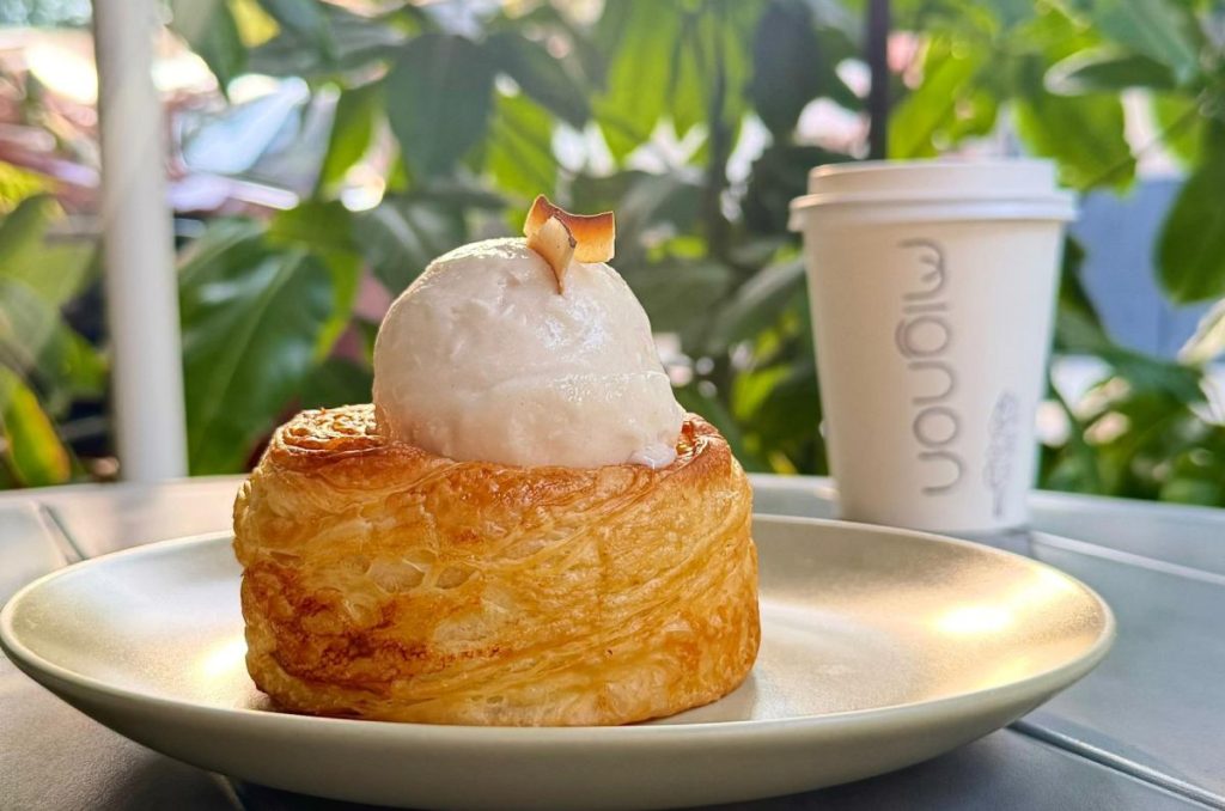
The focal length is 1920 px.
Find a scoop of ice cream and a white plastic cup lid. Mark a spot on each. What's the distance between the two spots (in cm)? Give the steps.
Scoop of ice cream: at (523, 364), depth ≈ 40.1 cm
White plastic cup lid: at (940, 187), depth ≈ 56.2 cm
Gap across the image ≈ 12.7 cm
Depth gap = 56.2 - 40.1 = 16.1 cm
Straight-line distance = sqrt(gap across the image^2 + depth gap^2) = sqrt(12.7^2 + 16.1^2) = 20.5 cm
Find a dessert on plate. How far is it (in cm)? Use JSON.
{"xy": [503, 513], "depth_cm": 38.5}
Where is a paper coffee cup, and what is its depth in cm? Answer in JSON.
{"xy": [931, 334], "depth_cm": 56.5}
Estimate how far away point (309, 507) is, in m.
0.392
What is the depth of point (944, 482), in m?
0.568
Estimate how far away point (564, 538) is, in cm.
38.8
